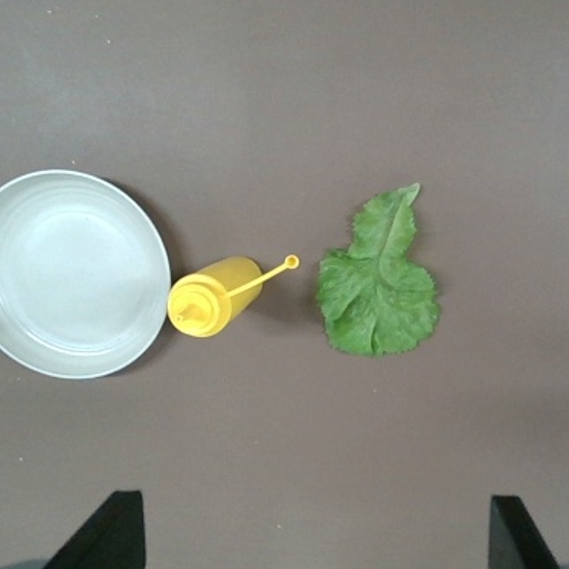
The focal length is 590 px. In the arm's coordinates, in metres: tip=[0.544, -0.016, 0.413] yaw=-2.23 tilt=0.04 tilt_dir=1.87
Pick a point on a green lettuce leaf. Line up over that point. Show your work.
Green lettuce leaf: at (376, 298)
Spot straight below the gripper: (355, 294)
Offset right in the picture ≈ 0.019 m
Offset up in the picture ≈ -0.004 m
Picture right, in the arm's axes = (cos(yaw), sin(yaw)) = (cos(-2.23), sin(-2.23)) = (-0.612, -0.790)
Picture up, in the arm's axes = (-sin(yaw), cos(yaw)) = (0.790, -0.612)
Move = offset right * picture right + offset up * picture up = 0.019 * (-0.612, -0.790) + (-0.004) * (0.790, -0.612) = (-0.015, -0.013) m
Target = tip + move = (0.544, -0.016) + (-0.015, -0.013) = (0.529, -0.029) m
Length of the move = sqrt((-0.015)^2 + (-0.013)^2) = 0.01985 m
Already lined up (within 0.02 m)? 0.01985 < 0.02, so yes
